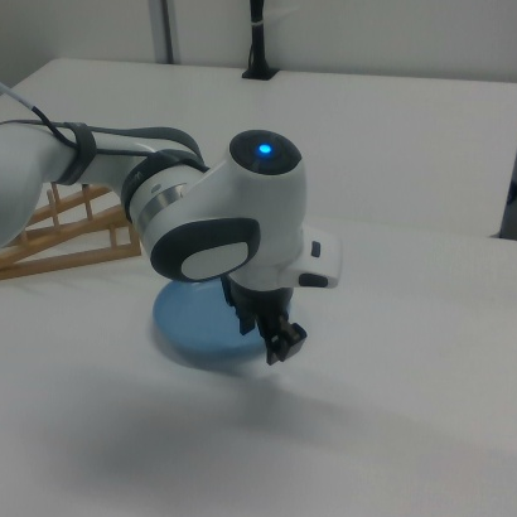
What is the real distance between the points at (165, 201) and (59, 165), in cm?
11.0
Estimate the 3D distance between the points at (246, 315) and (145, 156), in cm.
30.4
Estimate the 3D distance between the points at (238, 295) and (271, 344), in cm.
9.9
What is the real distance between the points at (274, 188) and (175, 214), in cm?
9.7
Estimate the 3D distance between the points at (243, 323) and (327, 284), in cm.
19.4
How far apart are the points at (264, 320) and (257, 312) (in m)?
0.04
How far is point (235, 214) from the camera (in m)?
0.74
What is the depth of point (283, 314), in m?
0.90
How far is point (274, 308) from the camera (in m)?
0.88
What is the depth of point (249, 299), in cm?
87.3
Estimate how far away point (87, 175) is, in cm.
78.6
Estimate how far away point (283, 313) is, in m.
0.90
